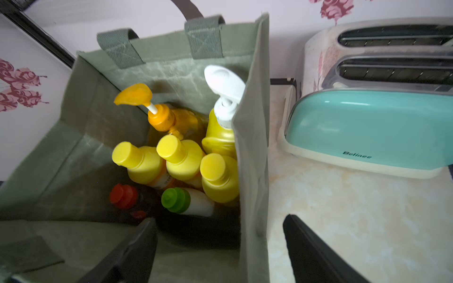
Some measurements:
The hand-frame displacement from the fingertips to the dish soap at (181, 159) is 2.1 inches to the left, 1.1 inches down and 4.2 inches forward.
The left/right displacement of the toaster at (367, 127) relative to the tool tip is 8.5 inches to the right.
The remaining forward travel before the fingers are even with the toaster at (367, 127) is 6.0 inches.
